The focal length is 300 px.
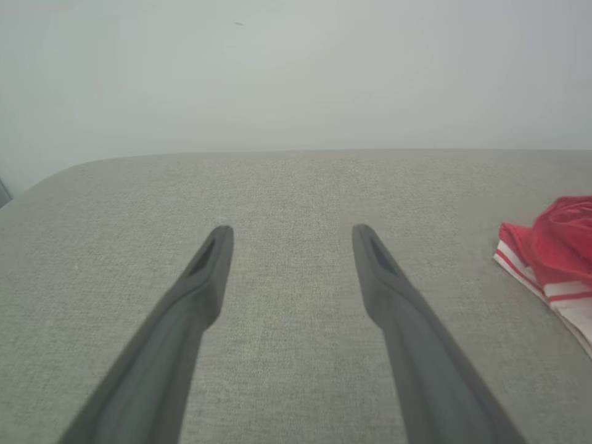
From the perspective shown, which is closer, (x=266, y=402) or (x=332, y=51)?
(x=266, y=402)

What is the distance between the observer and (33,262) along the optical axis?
0.897ft

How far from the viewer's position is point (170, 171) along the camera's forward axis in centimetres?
41.5

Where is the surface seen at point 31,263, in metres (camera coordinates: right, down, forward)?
(-0.239, 0.037, 0.272)

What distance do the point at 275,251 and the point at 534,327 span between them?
19.6cm

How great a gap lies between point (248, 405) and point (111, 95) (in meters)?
0.64

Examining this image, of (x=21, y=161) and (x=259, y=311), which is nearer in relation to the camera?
(x=259, y=311)

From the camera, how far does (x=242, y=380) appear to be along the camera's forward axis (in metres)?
0.18

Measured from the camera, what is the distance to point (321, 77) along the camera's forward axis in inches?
21.62

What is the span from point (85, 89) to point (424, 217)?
66.9 centimetres

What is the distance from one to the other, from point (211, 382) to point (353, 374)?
0.09m

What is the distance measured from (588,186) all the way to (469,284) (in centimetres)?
24.5

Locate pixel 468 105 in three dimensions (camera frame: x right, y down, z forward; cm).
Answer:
(33.8, -22.8, 56.3)

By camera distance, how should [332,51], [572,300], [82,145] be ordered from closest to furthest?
[572,300], [332,51], [82,145]

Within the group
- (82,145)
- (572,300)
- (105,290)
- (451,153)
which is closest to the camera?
(572,300)

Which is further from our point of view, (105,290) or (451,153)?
(451,153)

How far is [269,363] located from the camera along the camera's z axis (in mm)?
190

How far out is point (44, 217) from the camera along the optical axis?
0.34 meters

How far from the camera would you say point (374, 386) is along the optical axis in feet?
0.58

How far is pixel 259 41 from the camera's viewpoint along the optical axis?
0.52 metres

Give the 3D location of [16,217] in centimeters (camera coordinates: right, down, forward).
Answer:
(-32.4, -0.4, 34.6)

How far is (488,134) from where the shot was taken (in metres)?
0.59

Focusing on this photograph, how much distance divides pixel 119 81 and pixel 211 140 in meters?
0.20
